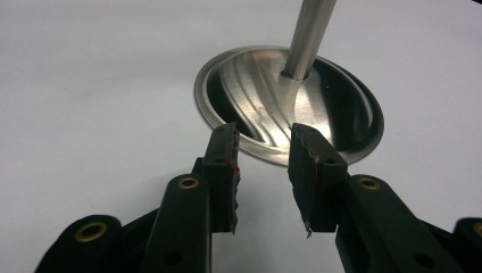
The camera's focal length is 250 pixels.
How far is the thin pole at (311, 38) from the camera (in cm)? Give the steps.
Real size ≈ 1.8 cm
Endpoints: (295, 33), (321, 41)
Apparent size = sqrt((321 - 295)^2 + (41 - 33)^2) = 27 px
Depth = focal length * real size / apparent size = 250 * 1.8 / 27 = 16.7 cm
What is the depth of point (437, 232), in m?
0.062
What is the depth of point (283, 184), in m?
0.140
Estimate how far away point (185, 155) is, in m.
0.146
